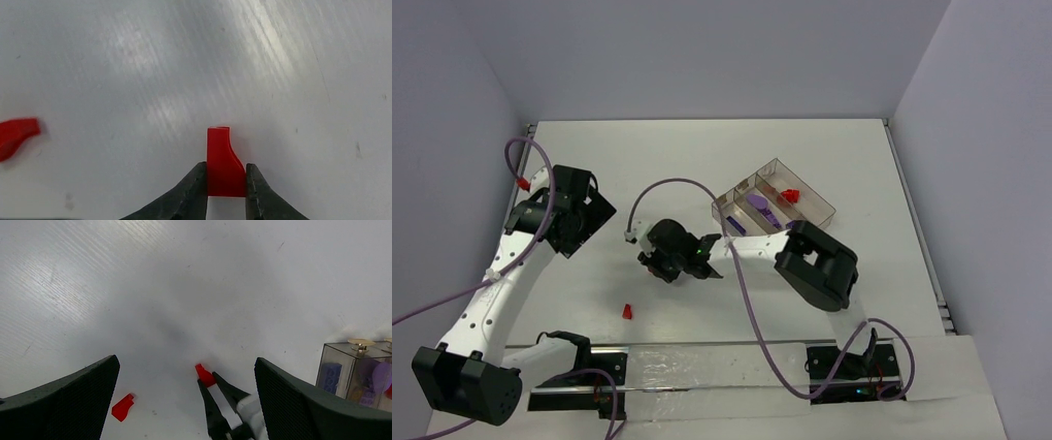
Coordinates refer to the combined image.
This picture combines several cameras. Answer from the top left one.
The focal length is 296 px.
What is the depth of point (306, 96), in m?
0.151
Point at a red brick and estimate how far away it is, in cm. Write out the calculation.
Pixel: (225, 156)
Edges: (226, 127), (226, 196)
Size in the image = 196 - 127 = 69 px
True size: about 3.4 cm
Distance = focal length * true size / size in the image = 296 * 3.4 / 69 = 14.6 cm
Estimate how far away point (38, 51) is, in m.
0.155
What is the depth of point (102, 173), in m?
0.160
